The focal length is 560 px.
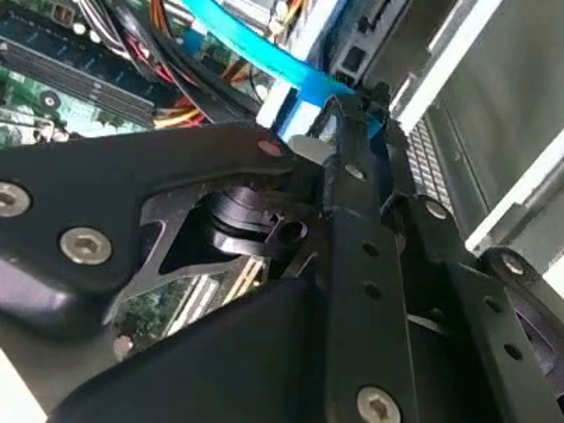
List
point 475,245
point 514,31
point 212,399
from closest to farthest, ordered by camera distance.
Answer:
point 212,399
point 475,245
point 514,31

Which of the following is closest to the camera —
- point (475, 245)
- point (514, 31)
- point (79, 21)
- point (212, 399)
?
point (212, 399)

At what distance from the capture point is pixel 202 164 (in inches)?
3.83

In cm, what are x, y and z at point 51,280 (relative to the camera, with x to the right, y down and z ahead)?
(-2.6, 0.8, 6.7)

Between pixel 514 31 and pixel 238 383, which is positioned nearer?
pixel 238 383

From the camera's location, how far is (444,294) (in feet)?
0.316

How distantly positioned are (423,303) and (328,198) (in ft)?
0.088

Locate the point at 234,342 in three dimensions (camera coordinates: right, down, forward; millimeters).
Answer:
(-6, 17, 73)

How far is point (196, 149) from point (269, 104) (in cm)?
8.3

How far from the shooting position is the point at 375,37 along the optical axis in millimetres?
156

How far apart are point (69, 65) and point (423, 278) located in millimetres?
242

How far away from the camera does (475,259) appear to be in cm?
11.3

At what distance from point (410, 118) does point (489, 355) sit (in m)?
0.103

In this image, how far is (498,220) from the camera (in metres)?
0.174

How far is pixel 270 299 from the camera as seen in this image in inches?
3.24

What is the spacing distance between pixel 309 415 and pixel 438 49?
12.4 cm

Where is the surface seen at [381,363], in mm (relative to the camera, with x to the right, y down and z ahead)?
(13, 19, 71)

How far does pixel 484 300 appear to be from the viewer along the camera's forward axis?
9.1 centimetres

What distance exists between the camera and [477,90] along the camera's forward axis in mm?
268

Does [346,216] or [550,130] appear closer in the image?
[346,216]

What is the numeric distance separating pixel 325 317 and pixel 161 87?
240 millimetres

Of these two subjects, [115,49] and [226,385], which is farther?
[115,49]

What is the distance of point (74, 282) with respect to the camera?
0.222ft
